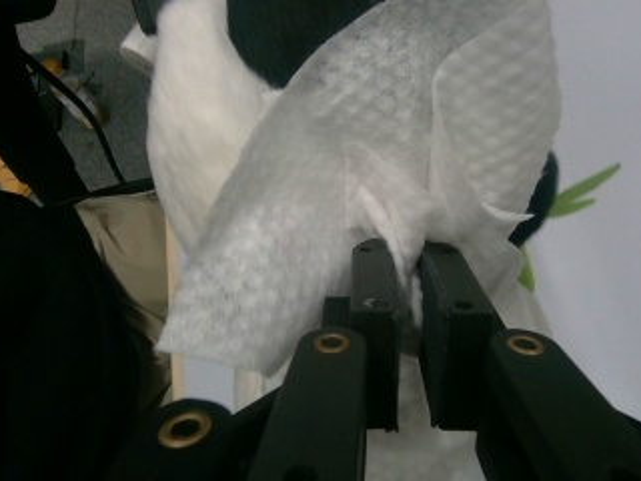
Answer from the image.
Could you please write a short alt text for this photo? A black robotic gripper pinches a thin white textured sheet above a fuzzy black-and-white object.
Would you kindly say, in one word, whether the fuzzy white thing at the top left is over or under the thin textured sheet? Under
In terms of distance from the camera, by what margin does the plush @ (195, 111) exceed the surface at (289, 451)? 72 millimetres
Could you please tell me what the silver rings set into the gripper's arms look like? The rings set into the gripper's arms are actually brass or gold-coloured, not silver, and they are round with dark centres.
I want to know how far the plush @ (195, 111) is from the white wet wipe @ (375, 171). 54 millimetres
